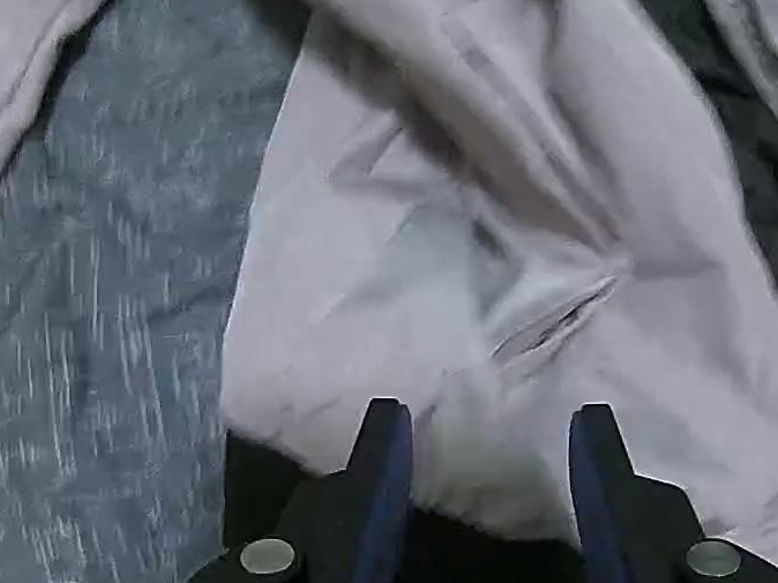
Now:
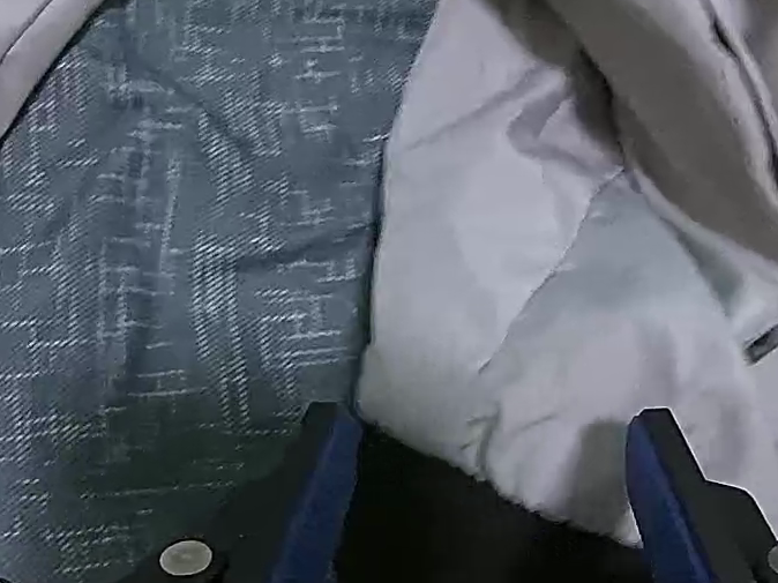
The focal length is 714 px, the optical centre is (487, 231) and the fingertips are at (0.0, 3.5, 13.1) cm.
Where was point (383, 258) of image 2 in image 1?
[241, 296]
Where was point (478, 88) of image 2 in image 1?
[322, 141]
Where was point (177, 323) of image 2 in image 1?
[107, 372]
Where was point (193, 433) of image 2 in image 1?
[122, 452]
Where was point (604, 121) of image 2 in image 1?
[441, 146]
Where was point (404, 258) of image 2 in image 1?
[256, 294]
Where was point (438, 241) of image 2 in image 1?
[281, 277]
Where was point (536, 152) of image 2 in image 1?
[361, 188]
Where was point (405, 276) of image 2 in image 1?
[256, 309]
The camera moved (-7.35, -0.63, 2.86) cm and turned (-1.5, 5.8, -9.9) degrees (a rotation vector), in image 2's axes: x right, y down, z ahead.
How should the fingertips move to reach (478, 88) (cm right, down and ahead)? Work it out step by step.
In image 1: (322, 141)
Lens distortion: small
Corrected for the turn = (322, 141) rotated by (1.5, -5.8, 9.9) degrees = (264, 85)
Shift in x = 264 - 478 = -214 px
Pixels from centre = 264 - 487 = -223 px
Depth = (focal length × move right - pixels from centre × move ahead) / shift = (714 × (-7.35) - (-223) × 2.86) / (-214) = (-5247.9 - (-637.78)) / (-214) = -4610.12 / (-214) = 21.5 cm
Right of the camera = (x - centre x) × depth / focal length = (478 - 487) × 21.5 / 714 = -0.3 cm
Down from the camera = (y - centre y) × depth / focal length = (88 - 231) × 21.5 / 714 = -4.3 cm
Offset = (right, down, depth) - fingertips = (-0.3, -4.3, 21.5) - (0.0, 3.5, 13.1) = (-0.3, -7.8, 8.4) cm
Between the fingers? no
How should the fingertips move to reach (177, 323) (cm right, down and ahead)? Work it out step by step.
In image 1: (107, 372)
Lens distortion: too large to triangulate
Depth ≈ 16.3 cm
Right of the camera ≈ -7.6 cm
Down from the camera ≈ 2.3 cm
Offset = (right, down, depth) - fingertips = (-7.6, 2.3, 16.3) - (0.0, 3.5, 13.1) = (-7.6, -1.2, 3.2) cm
Between the fingers? no
